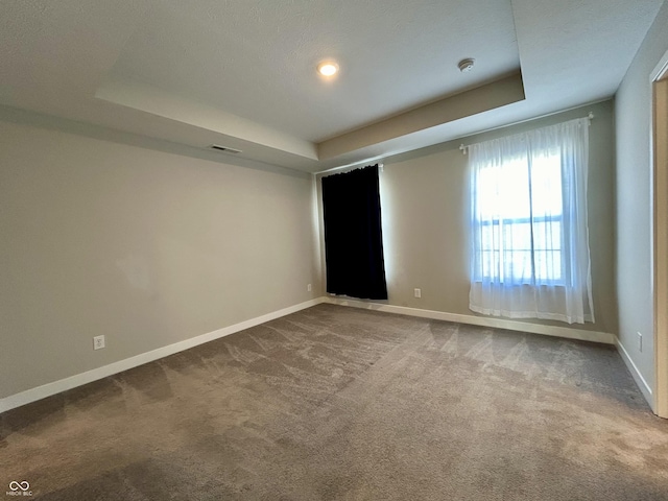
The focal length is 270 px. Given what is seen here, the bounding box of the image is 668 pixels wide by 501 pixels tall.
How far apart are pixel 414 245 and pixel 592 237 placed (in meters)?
1.85

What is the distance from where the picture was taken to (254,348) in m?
3.06

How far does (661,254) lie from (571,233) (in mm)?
1246

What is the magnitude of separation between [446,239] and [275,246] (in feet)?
8.15

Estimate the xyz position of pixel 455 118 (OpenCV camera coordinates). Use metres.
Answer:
(1.25, -1.36, 2.82)

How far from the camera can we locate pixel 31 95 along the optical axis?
2.01 metres

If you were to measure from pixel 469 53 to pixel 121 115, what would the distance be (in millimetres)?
2919

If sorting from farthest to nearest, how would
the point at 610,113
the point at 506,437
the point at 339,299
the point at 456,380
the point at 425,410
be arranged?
the point at 339,299
the point at 610,113
the point at 456,380
the point at 425,410
the point at 506,437

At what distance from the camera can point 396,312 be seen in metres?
4.17

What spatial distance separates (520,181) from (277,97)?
2702 millimetres

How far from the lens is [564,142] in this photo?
9.02 ft

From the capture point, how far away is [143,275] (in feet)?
9.39

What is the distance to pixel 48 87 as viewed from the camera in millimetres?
1926

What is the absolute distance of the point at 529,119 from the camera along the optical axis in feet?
9.75

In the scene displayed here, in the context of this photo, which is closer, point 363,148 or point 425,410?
point 425,410

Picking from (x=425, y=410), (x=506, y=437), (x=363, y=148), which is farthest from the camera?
(x=363, y=148)

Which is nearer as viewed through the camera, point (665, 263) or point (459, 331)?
point (665, 263)

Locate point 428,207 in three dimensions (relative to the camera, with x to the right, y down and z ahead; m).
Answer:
(1.30, -0.59, 3.77)

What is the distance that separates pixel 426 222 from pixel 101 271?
12.2ft

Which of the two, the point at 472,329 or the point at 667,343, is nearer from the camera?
the point at 667,343

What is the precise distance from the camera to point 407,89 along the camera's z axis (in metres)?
2.62

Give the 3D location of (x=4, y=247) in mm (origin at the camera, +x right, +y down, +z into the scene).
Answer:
(-2562, -20, 2135)

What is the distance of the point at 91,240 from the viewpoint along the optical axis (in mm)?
2541
